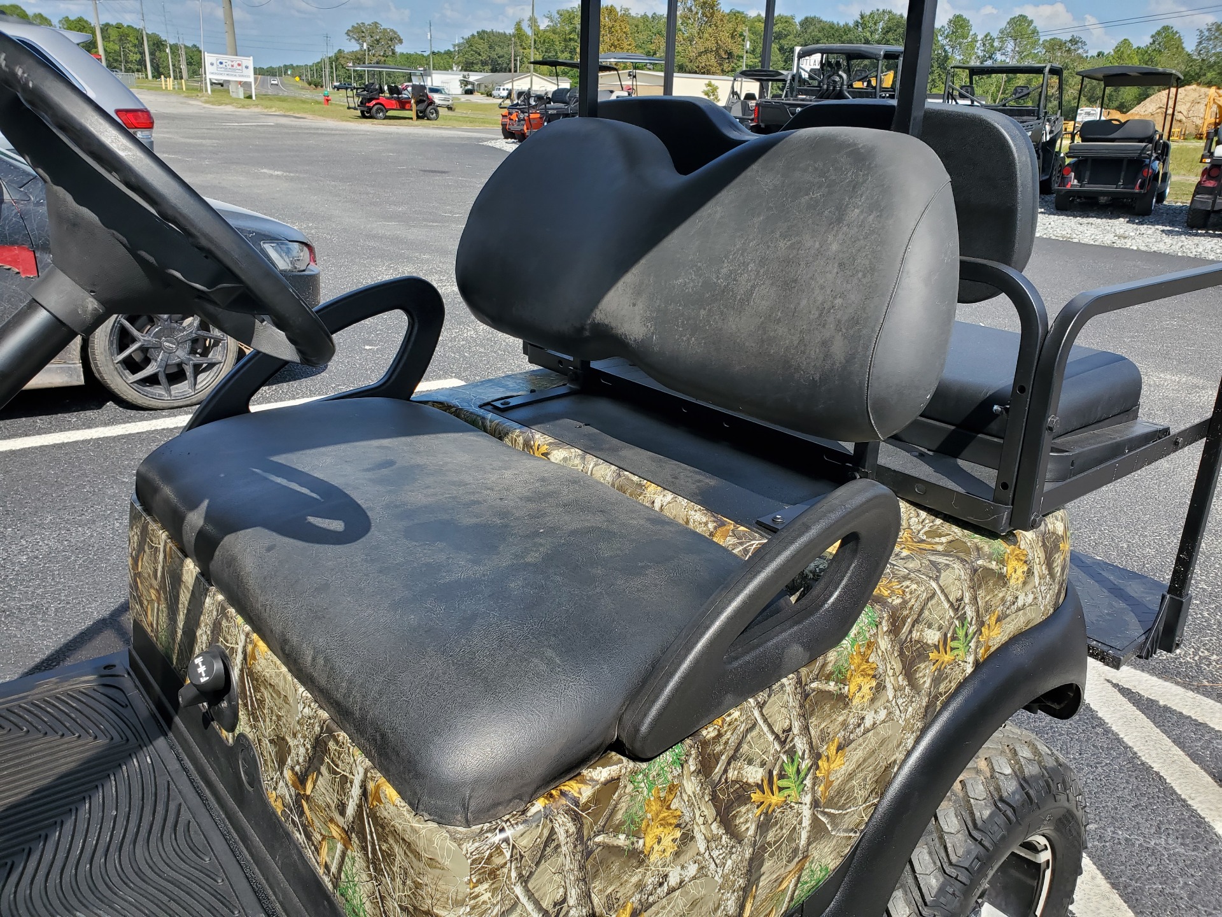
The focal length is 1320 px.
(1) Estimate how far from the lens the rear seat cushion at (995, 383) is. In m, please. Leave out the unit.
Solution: 2.41
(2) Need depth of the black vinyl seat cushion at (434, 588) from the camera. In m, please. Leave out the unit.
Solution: 1.91
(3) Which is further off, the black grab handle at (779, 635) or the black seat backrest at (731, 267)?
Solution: black seat backrest
